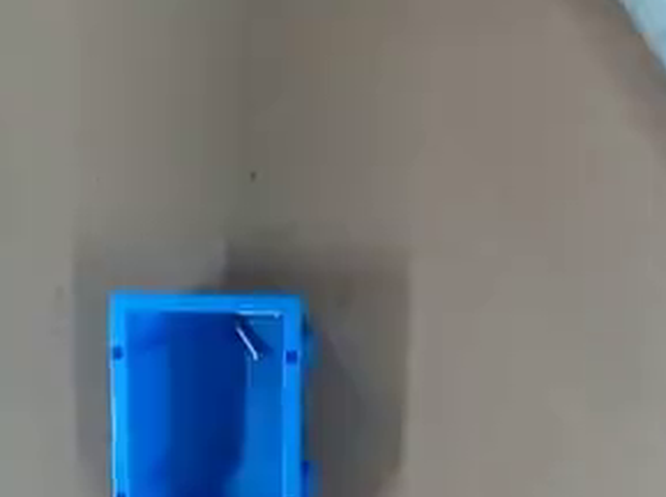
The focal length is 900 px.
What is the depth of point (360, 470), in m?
0.603
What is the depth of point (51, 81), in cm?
58.3
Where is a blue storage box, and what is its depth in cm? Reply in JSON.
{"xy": [203, 366], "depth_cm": 59.8}
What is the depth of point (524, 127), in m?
0.574
